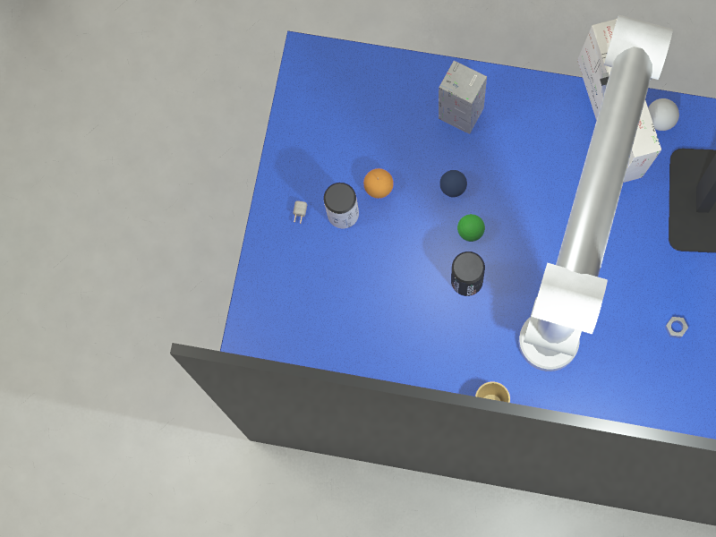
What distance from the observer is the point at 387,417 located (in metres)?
2.940

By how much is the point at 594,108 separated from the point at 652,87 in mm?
958

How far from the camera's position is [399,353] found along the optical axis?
309.0cm

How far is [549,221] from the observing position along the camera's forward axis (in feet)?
10.305

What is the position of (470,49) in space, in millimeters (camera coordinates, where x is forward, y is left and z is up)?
(4061, -301, 586)

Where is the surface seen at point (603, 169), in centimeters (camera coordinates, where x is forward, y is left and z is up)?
(252.8, -40.9, 16.5)

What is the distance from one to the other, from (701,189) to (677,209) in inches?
2.97

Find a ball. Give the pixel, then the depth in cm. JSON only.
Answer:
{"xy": [471, 227], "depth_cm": 308.8}

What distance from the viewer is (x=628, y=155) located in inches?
101.10

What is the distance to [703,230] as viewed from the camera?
311.1 centimetres

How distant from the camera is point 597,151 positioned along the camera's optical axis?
2.552m

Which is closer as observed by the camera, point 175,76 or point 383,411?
point 383,411

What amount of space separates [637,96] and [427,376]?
774mm

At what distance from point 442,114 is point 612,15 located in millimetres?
1094

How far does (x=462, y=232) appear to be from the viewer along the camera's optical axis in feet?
10.164

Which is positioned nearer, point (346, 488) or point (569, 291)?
point (569, 291)

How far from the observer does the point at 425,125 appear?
320.3 centimetres
